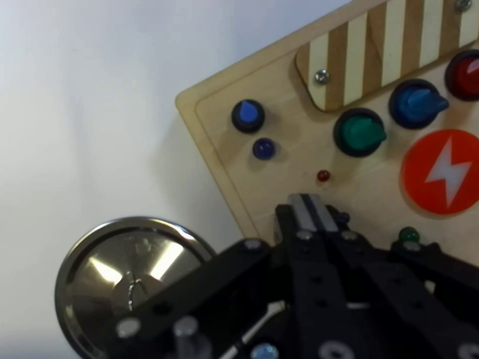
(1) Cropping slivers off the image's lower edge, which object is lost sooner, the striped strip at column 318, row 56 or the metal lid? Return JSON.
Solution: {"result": "the metal lid"}
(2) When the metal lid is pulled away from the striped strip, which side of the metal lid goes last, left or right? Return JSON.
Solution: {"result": "right"}
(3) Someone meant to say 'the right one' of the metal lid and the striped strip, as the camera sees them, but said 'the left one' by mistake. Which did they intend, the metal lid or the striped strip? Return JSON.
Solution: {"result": "the striped strip"}
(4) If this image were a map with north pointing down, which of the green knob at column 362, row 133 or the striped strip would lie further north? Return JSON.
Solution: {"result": "the green knob"}
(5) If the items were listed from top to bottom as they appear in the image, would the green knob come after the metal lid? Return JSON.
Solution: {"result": "no"}
